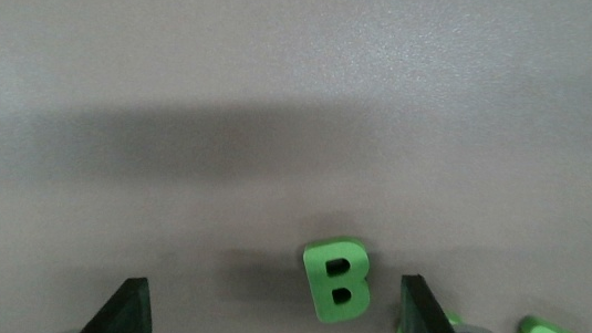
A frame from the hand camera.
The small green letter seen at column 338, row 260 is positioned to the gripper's right.
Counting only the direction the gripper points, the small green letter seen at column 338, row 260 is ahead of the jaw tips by 8 millimeters.
